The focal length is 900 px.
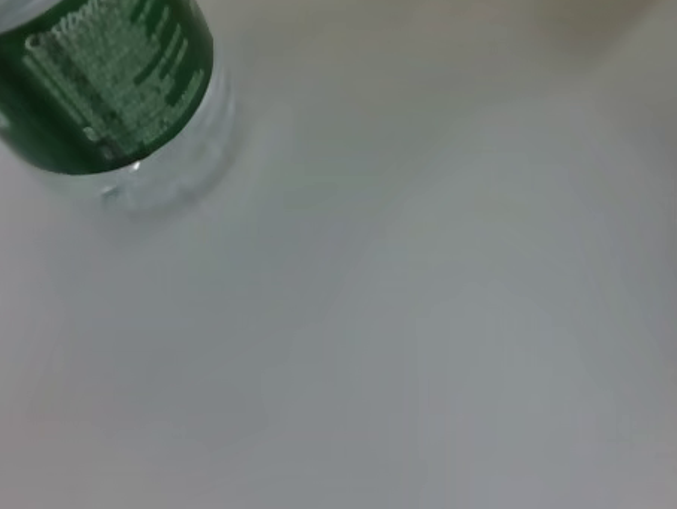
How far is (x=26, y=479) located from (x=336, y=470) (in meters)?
0.076

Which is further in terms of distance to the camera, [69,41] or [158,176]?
[158,176]

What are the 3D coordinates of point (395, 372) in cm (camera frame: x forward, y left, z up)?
(21.4, -1.4, -2.8)

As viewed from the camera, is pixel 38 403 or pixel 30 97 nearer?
pixel 30 97

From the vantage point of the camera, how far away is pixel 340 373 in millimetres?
217

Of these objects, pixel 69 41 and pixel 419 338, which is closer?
pixel 69 41

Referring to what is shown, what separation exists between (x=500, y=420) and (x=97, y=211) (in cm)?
12.1

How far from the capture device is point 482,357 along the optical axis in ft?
0.694

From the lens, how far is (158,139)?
0.218 meters

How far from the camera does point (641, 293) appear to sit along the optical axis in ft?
0.689

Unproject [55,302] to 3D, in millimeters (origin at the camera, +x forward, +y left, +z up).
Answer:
(240, 73, -13)

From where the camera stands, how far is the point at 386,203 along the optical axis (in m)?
0.233

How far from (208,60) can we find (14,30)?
0.055m

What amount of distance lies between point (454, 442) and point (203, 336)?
68 millimetres

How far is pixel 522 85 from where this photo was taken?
239 millimetres

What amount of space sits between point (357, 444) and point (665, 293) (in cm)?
8.1

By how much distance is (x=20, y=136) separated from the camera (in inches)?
8.11

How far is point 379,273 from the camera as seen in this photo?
22.5 cm

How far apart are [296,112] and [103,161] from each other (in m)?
0.057

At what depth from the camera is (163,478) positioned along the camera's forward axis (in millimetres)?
215

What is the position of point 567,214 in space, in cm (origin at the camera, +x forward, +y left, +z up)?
(22.2, -5.7, 1.0)
